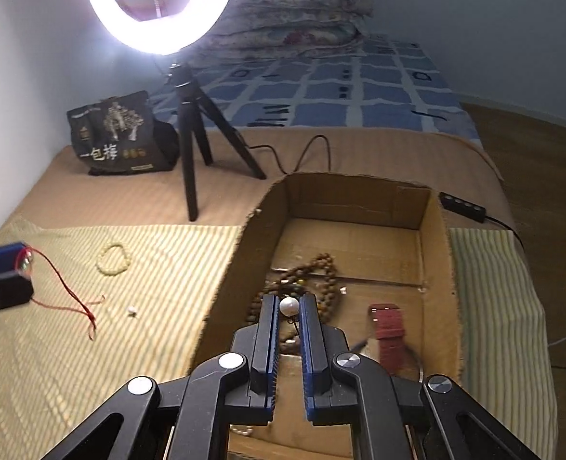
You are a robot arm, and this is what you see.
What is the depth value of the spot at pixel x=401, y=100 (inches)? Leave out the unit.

23.5

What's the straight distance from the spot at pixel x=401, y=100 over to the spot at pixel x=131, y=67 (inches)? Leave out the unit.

33.8

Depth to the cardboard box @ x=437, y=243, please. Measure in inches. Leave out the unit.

9.4

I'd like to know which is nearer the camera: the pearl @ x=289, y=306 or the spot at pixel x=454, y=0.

pearl @ x=289, y=306

